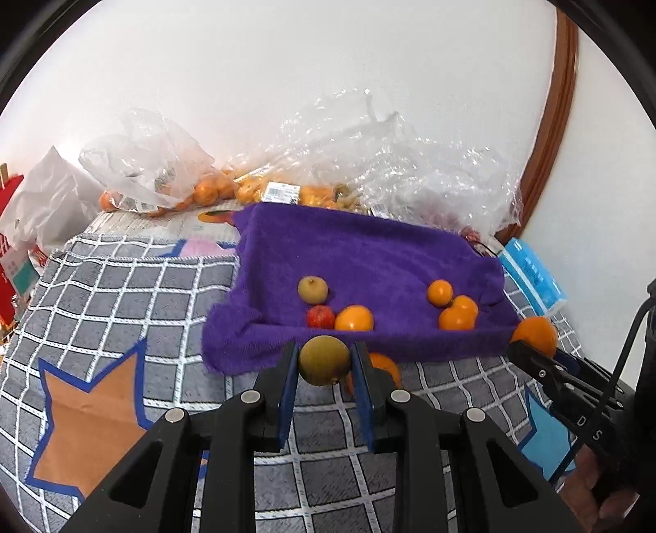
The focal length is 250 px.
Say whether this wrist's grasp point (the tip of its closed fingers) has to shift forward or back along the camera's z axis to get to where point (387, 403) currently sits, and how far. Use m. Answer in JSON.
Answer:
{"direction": "back", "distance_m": 0.057}

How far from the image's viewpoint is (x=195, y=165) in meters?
0.288

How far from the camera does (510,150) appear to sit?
1.470 ft

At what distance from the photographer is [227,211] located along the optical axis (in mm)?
348

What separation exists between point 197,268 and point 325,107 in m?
0.287

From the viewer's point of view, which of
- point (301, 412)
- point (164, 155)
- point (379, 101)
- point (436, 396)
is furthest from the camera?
point (379, 101)

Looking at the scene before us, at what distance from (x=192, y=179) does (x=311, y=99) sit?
24.5 centimetres

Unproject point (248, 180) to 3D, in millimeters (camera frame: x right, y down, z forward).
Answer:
(-119, -165, 363)

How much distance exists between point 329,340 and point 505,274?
1.408 ft

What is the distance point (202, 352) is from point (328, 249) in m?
0.206

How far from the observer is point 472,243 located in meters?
0.416

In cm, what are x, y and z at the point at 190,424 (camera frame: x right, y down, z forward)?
(-4.3, 4.4, 6.3)

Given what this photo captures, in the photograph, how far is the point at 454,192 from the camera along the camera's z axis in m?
0.348

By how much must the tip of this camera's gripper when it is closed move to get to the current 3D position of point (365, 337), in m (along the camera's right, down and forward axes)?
(0.032, 0.005, 0.057)

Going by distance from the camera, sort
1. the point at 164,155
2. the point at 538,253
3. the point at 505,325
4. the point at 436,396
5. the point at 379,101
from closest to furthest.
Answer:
the point at 436,396 → the point at 164,155 → the point at 505,325 → the point at 379,101 → the point at 538,253

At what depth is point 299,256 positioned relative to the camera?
29.4cm

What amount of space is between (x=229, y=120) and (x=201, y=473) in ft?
1.562

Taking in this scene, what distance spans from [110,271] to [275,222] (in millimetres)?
213

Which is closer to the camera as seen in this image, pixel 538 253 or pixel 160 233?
pixel 160 233

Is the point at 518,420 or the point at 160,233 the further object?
the point at 160,233

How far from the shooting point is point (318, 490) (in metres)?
0.122

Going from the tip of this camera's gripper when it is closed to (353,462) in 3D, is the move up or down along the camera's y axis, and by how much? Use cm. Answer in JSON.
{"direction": "down", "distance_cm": 8.8}

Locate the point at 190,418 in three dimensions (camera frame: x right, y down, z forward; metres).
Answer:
(-0.044, 0.044, 0.066)

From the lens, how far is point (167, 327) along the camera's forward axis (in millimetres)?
188

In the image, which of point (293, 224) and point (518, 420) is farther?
point (293, 224)

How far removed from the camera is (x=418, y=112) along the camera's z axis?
1.262ft

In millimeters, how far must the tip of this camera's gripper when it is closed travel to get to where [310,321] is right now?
79
